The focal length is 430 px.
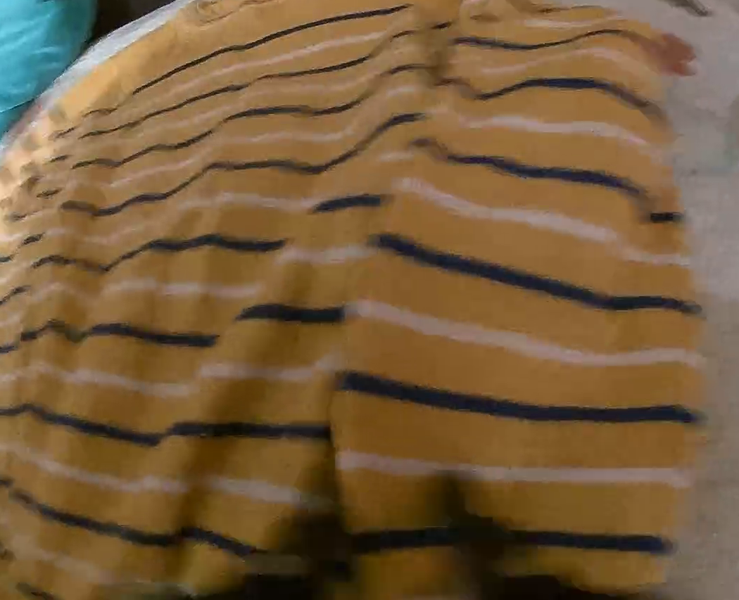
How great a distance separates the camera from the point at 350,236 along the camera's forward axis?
15.3 cm

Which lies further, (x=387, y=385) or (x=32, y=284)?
(x=32, y=284)

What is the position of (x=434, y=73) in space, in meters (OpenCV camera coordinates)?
(0.028, -0.108, 0.182)

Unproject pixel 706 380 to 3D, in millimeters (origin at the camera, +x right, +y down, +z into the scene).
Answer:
(119, 24, 117)

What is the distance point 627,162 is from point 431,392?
11.2cm

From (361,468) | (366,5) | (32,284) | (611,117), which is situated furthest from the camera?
(366,5)

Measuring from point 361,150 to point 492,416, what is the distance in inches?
4.58

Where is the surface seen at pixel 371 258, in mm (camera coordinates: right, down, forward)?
(0, -13, 138)

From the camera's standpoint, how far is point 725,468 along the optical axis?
0.331 feet

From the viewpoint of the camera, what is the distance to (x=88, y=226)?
0.202m

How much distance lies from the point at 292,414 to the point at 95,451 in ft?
0.294

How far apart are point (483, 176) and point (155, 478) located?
0.519 feet

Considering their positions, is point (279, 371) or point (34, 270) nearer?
point (279, 371)

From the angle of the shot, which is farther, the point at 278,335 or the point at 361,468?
the point at 278,335

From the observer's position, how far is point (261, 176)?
0.184 metres

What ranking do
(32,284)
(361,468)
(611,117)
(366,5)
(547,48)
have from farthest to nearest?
(366,5) → (32,284) → (547,48) → (611,117) → (361,468)

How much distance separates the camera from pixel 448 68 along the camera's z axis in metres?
0.177

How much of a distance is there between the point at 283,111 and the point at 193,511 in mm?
187

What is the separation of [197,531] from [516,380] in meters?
0.117

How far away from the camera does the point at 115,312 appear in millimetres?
169

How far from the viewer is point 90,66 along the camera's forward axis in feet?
1.262

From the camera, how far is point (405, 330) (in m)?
0.128

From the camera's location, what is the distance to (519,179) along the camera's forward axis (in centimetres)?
14.0
